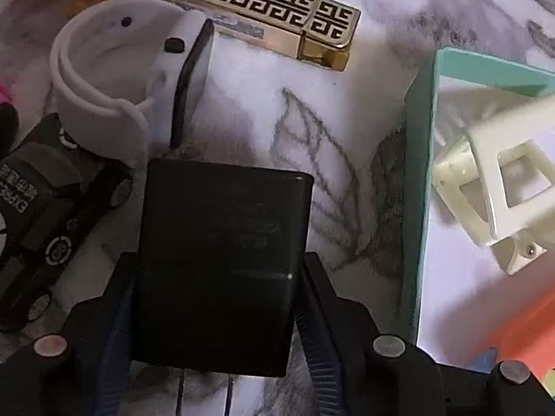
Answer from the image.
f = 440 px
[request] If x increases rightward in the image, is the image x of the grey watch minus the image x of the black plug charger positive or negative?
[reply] Negative
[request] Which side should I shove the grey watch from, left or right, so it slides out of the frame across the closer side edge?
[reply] Right
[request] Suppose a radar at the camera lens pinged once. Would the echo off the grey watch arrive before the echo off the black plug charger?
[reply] No
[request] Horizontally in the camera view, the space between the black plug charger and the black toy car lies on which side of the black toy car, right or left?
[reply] Right
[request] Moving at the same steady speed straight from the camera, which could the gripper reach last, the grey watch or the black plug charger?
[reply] The grey watch
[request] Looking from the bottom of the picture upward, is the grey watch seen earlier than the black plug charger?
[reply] No
